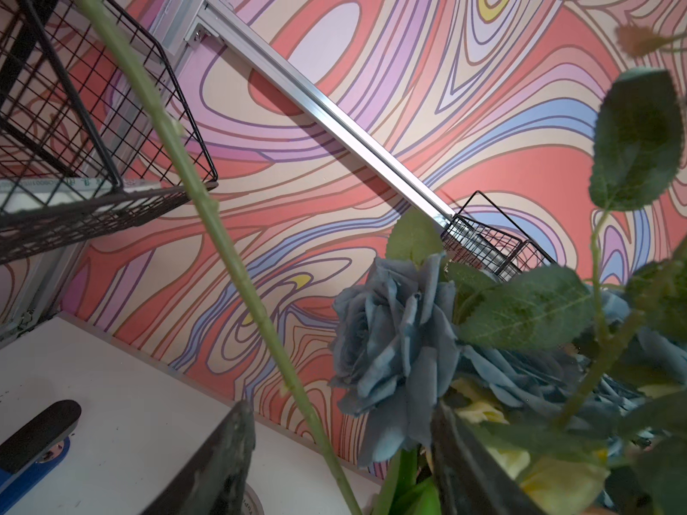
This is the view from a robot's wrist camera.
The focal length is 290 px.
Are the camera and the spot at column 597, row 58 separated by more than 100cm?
No.

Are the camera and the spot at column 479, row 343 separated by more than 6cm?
Yes.

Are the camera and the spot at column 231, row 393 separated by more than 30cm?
Yes.

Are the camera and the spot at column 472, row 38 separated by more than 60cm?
No.

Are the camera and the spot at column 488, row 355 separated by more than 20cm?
No.

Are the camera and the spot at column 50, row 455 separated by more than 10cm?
Yes.

